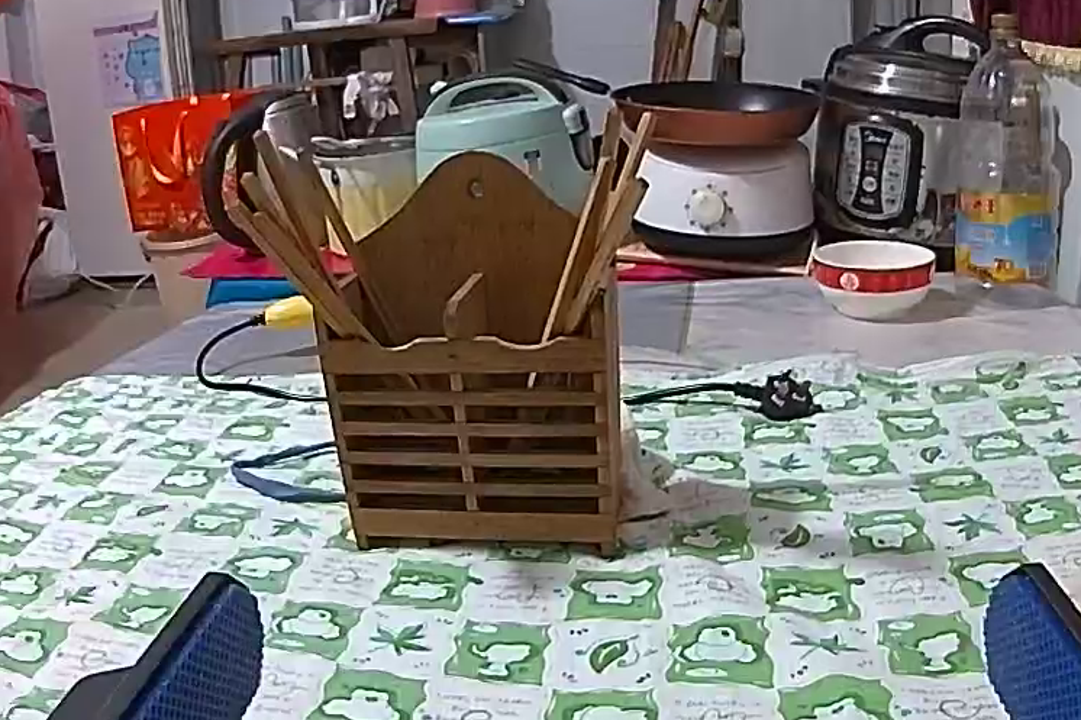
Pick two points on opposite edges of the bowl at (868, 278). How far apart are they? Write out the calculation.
True size ≈ 11.3 cm
Edges: (813, 280), (932, 280)
Size in the image = 932 − 813 = 119 px
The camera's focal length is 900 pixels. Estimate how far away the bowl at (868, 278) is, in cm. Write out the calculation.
Depth = focal length × true size / size in the image = 900 × 11.3 / 119 = 85.5 cm
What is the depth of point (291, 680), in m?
0.340
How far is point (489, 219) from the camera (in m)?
0.458
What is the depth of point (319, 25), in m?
2.143
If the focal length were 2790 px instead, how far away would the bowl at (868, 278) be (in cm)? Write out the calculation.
Depth = focal length × true size / size in the image = 2790 × 11.3 / 119 = 264.9 cm
